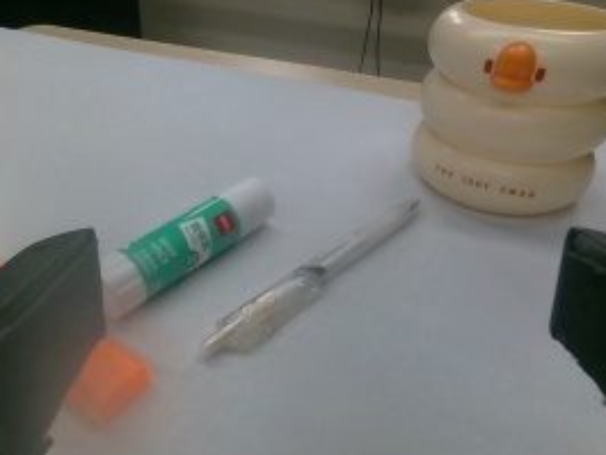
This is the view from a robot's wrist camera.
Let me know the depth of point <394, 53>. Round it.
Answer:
148 centimetres.
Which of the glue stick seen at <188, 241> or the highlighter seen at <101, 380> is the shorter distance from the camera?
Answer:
The highlighter.
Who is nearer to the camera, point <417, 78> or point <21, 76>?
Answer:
Point <21, 76>.
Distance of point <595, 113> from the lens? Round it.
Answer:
24 centimetres.
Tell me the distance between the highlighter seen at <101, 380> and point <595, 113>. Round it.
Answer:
25 centimetres.
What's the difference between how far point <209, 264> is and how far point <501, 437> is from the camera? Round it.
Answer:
7 centimetres.
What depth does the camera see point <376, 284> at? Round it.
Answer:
23 centimetres.
